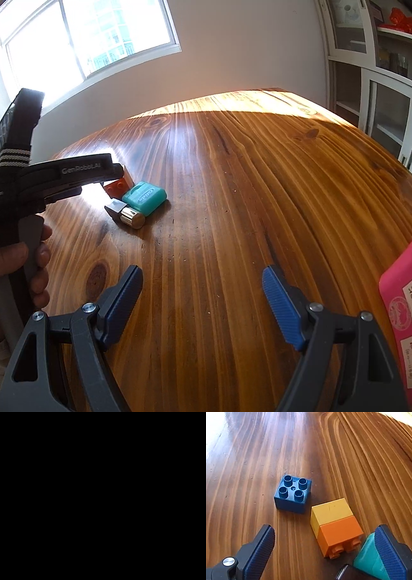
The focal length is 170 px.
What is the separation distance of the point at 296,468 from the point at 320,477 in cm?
3.3

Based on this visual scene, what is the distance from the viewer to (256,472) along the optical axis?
0.684 feet

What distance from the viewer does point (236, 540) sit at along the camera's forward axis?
0.154 metres

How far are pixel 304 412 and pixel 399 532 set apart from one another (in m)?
0.276

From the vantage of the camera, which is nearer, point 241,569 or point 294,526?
point 241,569

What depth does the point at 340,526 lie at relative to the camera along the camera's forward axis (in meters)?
0.133

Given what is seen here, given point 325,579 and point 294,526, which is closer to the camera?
point 325,579

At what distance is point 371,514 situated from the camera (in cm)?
17.6

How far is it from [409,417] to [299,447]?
0.323m

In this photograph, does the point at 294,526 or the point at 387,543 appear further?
the point at 294,526

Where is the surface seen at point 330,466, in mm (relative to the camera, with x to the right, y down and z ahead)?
(29, -39, 220)

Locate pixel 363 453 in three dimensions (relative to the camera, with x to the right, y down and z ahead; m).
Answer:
(0.081, -0.064, 0.241)

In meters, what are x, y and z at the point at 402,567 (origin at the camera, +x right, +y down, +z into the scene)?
(0.044, 0.035, 0.068)

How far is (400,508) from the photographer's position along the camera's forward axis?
182 millimetres

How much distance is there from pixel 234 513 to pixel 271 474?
6.7cm

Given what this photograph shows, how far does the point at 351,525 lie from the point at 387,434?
0.231m

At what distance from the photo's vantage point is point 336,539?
126 millimetres

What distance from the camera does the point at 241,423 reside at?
28.3cm

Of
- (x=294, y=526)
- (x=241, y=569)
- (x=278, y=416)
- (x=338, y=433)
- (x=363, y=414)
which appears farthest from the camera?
(x=363, y=414)

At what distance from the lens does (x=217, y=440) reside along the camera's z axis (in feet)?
0.823

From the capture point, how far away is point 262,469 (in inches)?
8.33

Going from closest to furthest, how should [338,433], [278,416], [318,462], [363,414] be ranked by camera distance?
[318,462] → [338,433] → [278,416] → [363,414]

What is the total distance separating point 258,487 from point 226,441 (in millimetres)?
123
